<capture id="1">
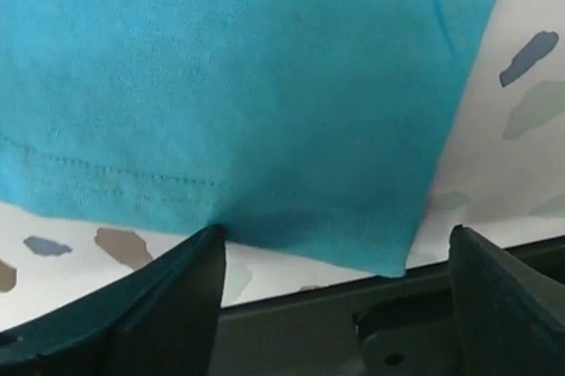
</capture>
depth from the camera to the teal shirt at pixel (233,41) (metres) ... 0.120
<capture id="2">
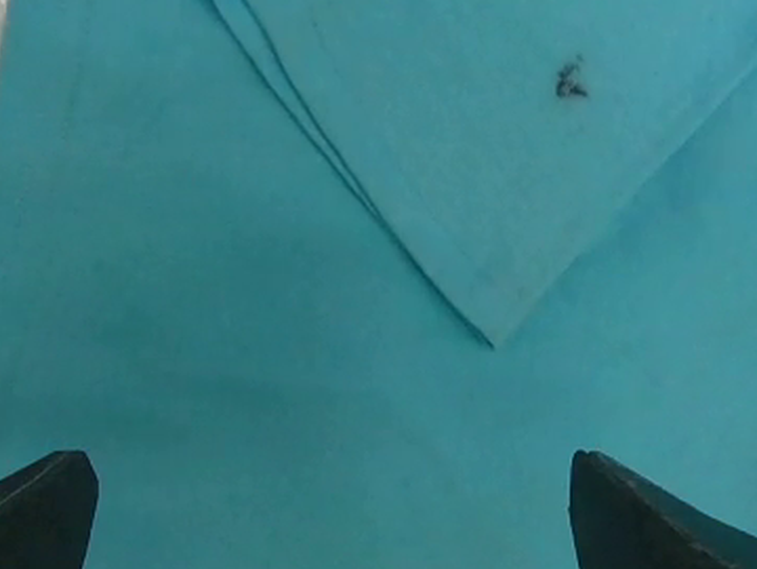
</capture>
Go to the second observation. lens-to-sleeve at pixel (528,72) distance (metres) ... 0.230
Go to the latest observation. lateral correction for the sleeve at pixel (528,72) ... right
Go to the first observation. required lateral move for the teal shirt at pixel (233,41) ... left
